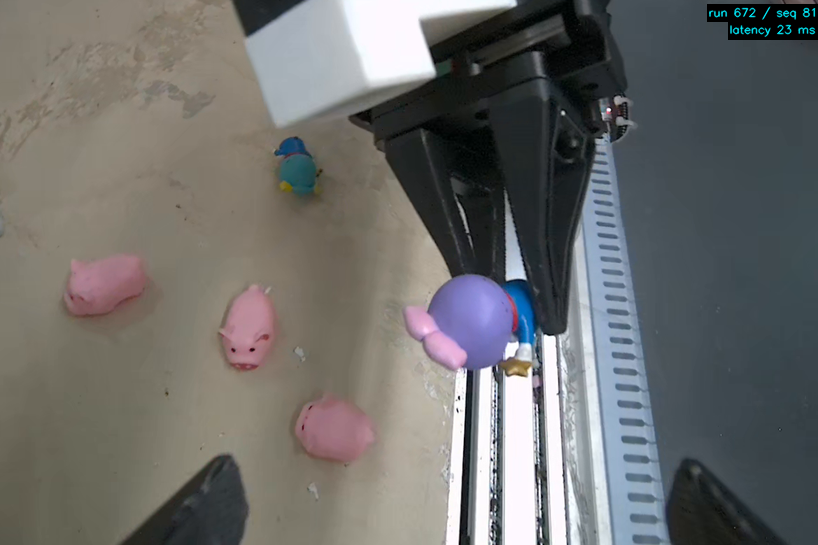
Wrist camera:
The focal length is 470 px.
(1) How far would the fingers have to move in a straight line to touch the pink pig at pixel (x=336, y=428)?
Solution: 0.21 metres
